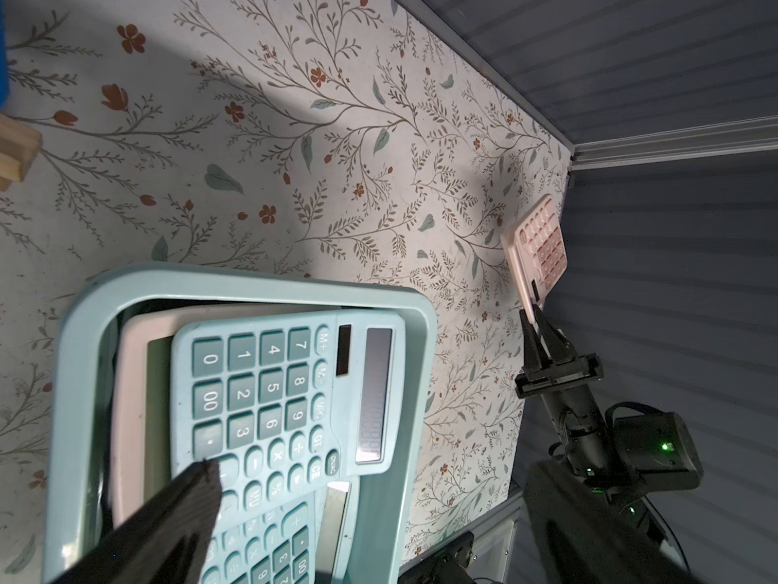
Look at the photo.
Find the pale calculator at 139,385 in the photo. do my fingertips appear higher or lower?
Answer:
lower
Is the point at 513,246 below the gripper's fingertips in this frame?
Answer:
no
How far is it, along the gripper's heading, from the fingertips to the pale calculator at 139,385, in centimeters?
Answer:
5.4 cm
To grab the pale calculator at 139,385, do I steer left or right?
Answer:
left
